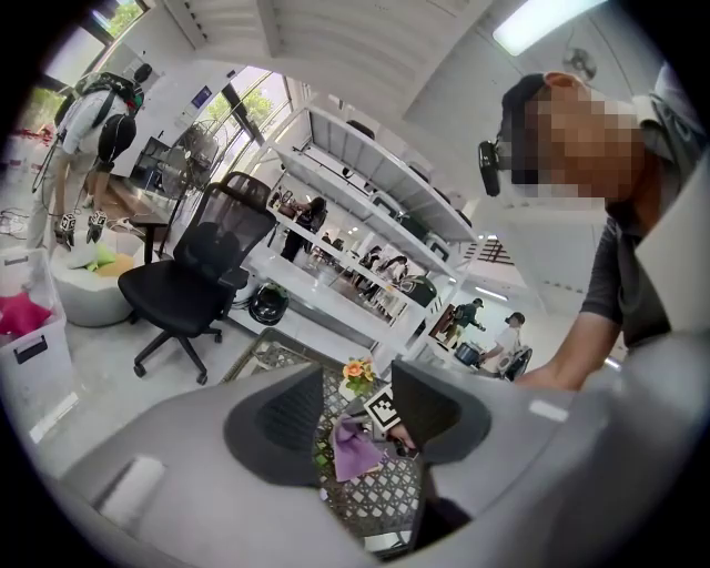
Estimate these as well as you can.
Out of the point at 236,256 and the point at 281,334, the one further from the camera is the point at 236,256.
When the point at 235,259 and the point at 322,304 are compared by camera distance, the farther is the point at 322,304.
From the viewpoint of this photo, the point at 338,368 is 24.5 inches away.
